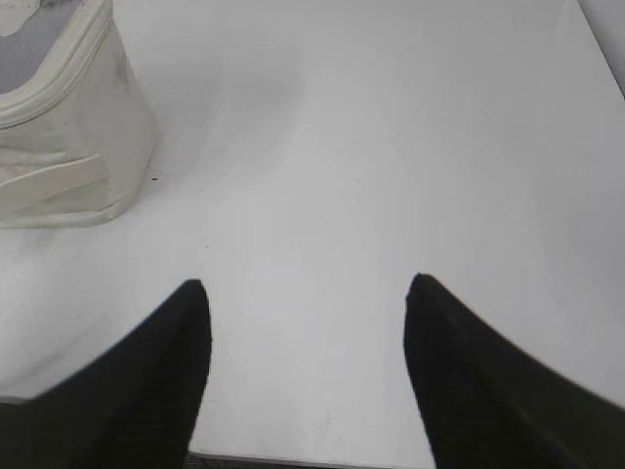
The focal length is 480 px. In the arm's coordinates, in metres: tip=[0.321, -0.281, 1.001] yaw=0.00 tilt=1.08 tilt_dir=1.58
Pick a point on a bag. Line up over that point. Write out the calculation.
Bag: at (68, 146)
Spot straight below the gripper: below the image
Error right in the image ~ -0.158 m
Error up in the image ~ 0.180 m
Image right, in the arm's axes = (cos(yaw), sin(yaw)) = (cos(0.00), sin(0.00)) = (1.000, 0.000)
Image up, in the arm's axes = (-sin(yaw), cos(yaw)) = (0.000, 1.000)
Move = error right * image right + error up * image up = -0.158 * (1.000, 0.000) + 0.180 * (0.000, 1.000) = (-0.158, 0.180) m
New position = tip + move = (0.321, -0.281) + (-0.158, 0.180) = (0.163, -0.101) m
Length of the move = sqrt((-0.158)**2 + 0.180**2) = 0.240 m
Lined up to begin with (within 0.02 m)? 0.240 >= 0.02, so no
